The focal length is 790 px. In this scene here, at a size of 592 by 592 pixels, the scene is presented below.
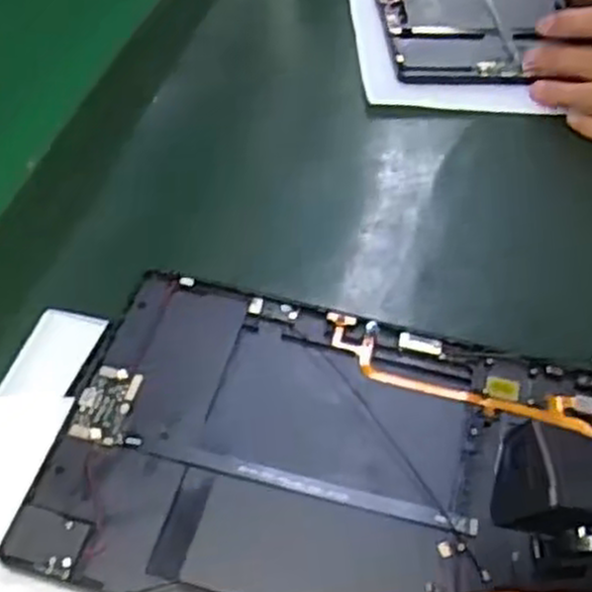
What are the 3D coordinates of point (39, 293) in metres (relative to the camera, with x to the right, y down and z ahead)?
(-0.133, -0.001, 0.410)

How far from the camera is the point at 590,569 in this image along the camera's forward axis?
0.741 feet

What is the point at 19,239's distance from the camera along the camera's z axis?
44.1cm

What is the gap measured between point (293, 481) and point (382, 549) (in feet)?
0.149

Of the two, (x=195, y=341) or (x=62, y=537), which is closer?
(x=62, y=537)

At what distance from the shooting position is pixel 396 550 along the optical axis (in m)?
0.320

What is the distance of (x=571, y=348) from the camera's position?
428 mm

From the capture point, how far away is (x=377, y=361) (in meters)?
0.376

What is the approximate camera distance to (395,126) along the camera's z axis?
1.716 feet

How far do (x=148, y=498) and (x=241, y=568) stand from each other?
0.160 feet

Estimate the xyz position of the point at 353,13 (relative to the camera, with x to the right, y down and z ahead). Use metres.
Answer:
(0.044, -0.215, 0.595)

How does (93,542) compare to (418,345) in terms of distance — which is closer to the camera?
(93,542)

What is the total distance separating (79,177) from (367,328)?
0.669 feet

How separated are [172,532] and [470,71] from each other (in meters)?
0.378

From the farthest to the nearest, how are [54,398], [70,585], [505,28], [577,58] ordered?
[505,28], [577,58], [54,398], [70,585]

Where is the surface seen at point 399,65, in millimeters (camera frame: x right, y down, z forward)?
(72, -161, 550)

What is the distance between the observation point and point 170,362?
0.370m

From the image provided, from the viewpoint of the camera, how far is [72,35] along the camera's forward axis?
0.546 meters

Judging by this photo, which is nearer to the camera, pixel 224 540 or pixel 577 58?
pixel 224 540

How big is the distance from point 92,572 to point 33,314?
0.470 feet

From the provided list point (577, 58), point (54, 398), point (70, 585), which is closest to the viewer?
point (70, 585)

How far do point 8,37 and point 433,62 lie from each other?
0.295m

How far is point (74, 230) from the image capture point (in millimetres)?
451
